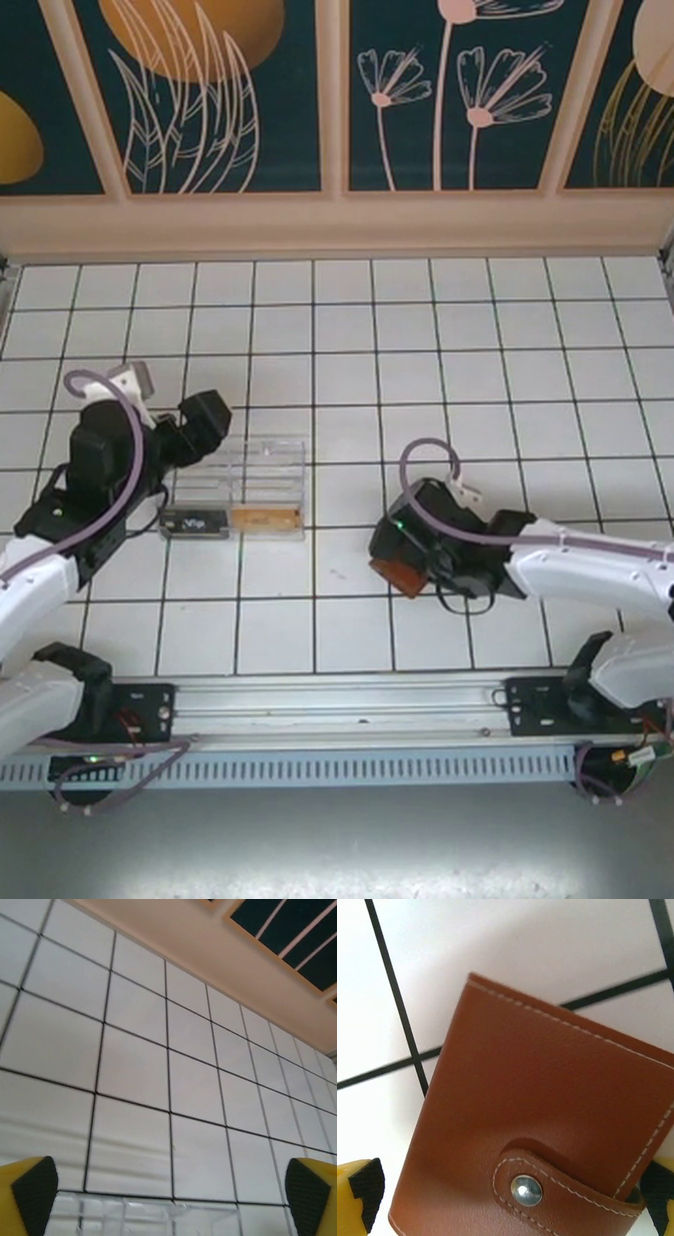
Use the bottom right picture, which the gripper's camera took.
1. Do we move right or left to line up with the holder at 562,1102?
right
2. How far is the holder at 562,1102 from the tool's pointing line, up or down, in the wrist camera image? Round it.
up 3 cm
